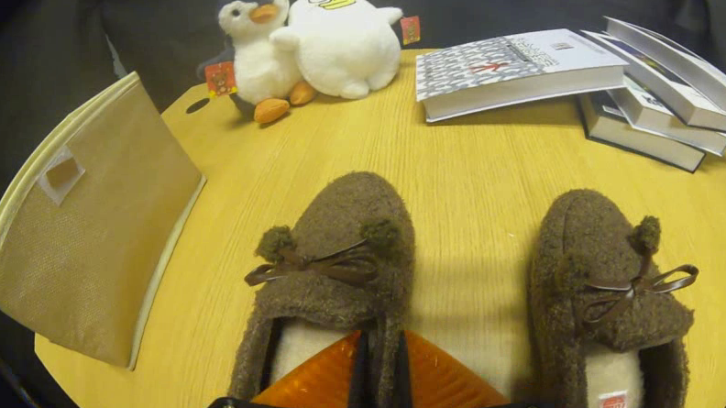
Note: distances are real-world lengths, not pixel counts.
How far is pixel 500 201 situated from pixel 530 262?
65mm

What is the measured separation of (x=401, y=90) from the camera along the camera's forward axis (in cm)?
37.2

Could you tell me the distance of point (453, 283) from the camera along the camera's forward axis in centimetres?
19.3

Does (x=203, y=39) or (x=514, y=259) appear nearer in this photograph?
(x=514, y=259)

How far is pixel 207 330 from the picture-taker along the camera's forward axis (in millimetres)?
213

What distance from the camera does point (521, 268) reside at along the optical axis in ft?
0.611

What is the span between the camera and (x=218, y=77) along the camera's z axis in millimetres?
330

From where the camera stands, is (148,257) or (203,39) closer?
(148,257)

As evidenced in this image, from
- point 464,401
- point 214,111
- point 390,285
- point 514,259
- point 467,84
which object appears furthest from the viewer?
point 214,111

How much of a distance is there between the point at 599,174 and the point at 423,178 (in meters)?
0.173

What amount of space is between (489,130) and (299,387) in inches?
11.75

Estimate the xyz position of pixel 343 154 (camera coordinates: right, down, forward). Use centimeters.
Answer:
(-2.1, -5.9, 30.8)

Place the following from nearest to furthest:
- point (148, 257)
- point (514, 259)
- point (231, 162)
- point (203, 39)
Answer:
point (514, 259) < point (148, 257) < point (231, 162) < point (203, 39)

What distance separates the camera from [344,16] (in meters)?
0.308

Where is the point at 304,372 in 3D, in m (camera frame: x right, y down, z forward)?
(-0.024, 0.074, 0.098)

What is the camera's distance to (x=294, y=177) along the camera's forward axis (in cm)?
30.4

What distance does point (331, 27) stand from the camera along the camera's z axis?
30.8 cm

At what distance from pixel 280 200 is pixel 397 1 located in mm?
519

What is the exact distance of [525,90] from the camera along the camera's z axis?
254mm

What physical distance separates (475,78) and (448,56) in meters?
0.110

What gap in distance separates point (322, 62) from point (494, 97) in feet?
0.686

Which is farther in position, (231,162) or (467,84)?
(231,162)

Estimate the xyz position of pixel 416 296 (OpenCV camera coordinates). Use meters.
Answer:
(0.036, 0.072, 0.194)
